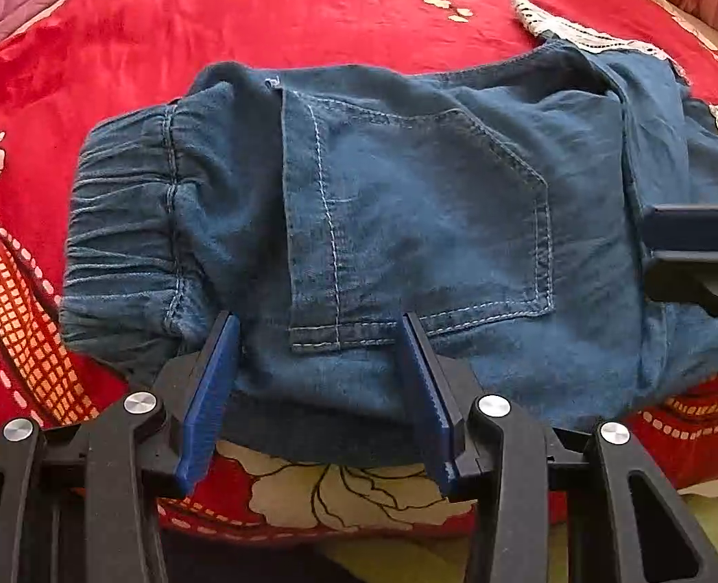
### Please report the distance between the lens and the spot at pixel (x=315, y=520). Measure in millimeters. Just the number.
132

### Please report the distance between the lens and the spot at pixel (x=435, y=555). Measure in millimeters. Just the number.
139

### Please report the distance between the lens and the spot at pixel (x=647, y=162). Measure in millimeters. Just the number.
188

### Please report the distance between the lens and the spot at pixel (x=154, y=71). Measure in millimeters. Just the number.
218

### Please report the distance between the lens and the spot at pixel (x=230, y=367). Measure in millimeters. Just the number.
105

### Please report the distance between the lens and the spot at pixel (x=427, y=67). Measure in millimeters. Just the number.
235

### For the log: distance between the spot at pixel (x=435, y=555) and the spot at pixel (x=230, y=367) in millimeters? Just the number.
110

